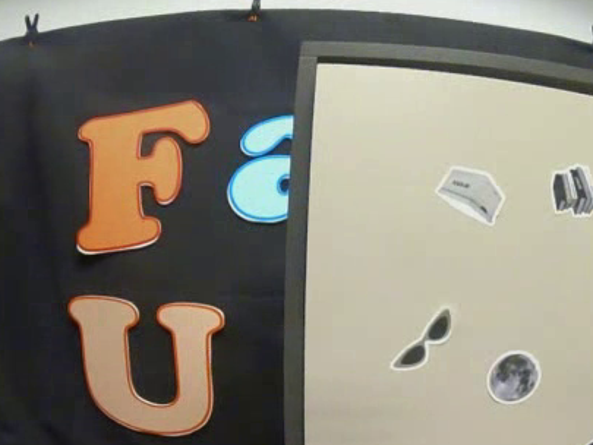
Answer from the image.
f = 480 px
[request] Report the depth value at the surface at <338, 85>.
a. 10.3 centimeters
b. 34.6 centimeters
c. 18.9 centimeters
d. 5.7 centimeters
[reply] b.
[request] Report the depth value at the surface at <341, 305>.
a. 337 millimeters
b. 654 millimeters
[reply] a.
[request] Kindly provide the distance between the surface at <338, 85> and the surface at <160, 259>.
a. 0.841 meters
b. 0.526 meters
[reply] b.
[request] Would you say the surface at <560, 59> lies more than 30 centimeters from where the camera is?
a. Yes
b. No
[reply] a.
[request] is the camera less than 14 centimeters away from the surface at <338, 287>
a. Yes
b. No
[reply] b.
